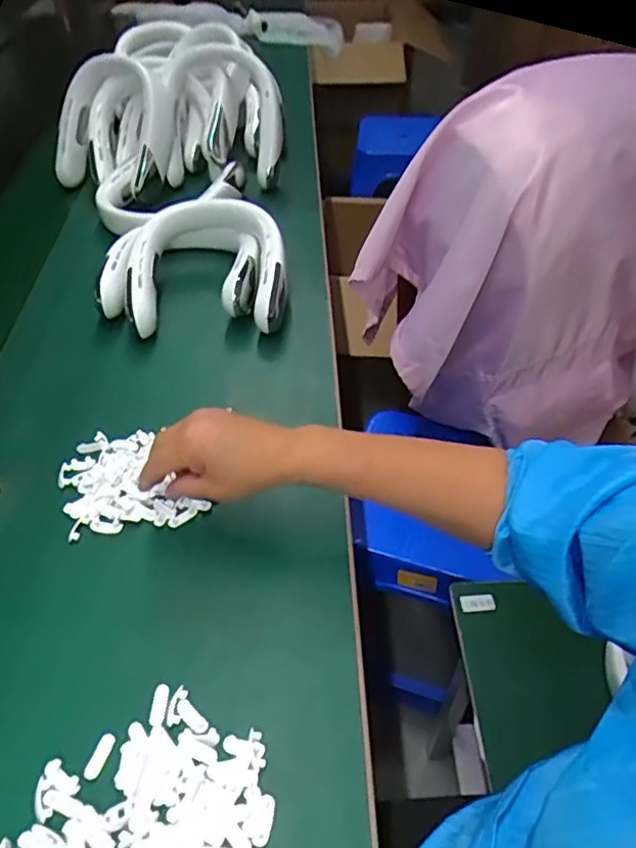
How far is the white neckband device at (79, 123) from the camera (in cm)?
94.5
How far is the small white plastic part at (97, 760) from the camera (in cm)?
41.5
